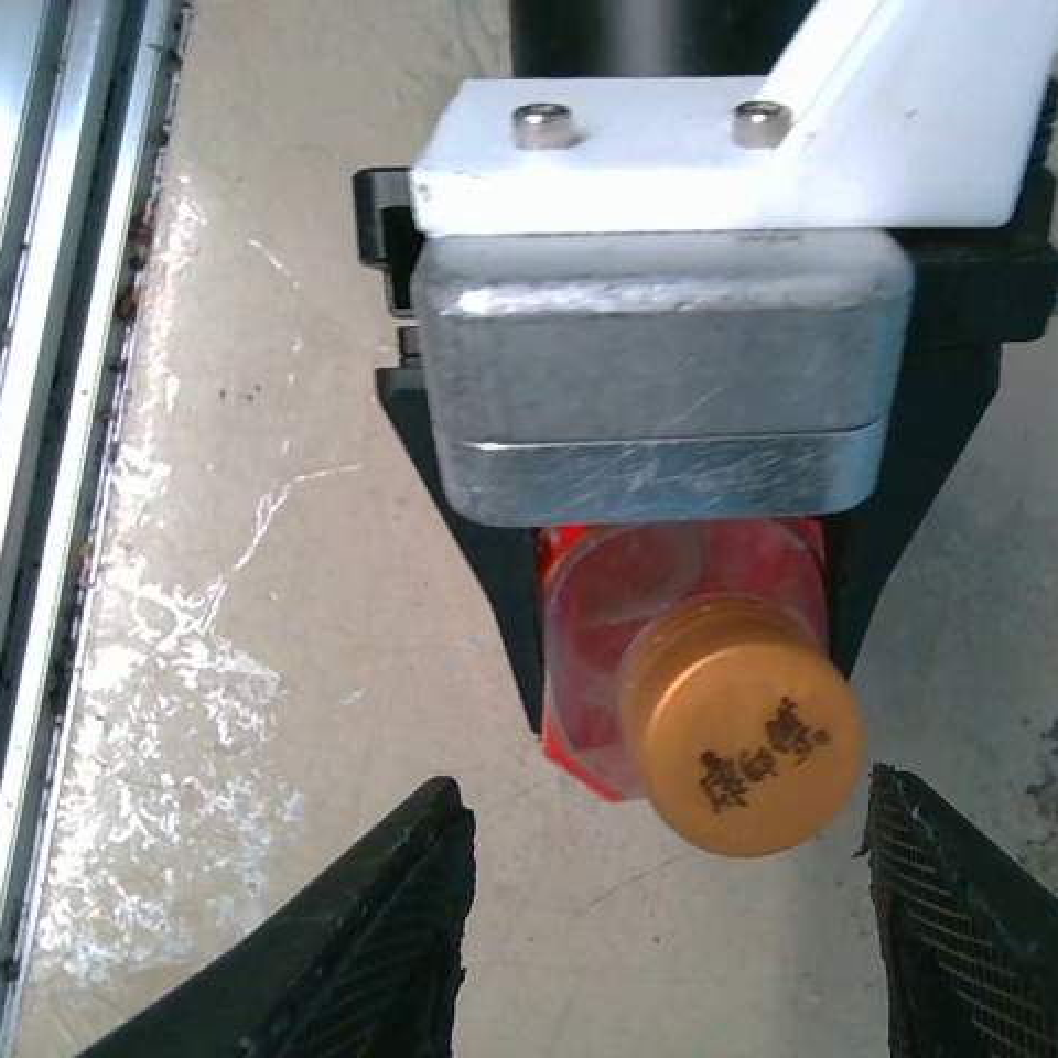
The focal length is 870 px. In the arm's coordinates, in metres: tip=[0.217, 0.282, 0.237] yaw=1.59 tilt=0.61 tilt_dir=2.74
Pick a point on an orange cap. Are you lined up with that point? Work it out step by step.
Orange cap: at (741, 746)
Going straight down, the gripper lands at: (645, 795)
Offset right in the image ≈ 0.011 m
Offset up in the image ≈ 0.007 m
Image right, in the arm's axes = (cos(yaw), sin(yaw)) = (cos(1.59), sin(1.59)) = (-0.019, 1.000)
Image up, in the arm's axes = (-sin(yaw), cos(yaw)) = (-1.000, -0.019)
Move = offset right × image right + offset up × image up = 0.011 × (-0.019, 1.000) + 0.007 × (-1.000, -0.019) = (-0.007, 0.011) m
Goal = tip + move = (0.217, 0.282) + (-0.007, 0.011) = (0.210, 0.293) m
Length of the move = √((-0.007)² + 0.011²) = 0.013 m
Lined up (within 0.02 m)? 0.013 < 0.02, so yes
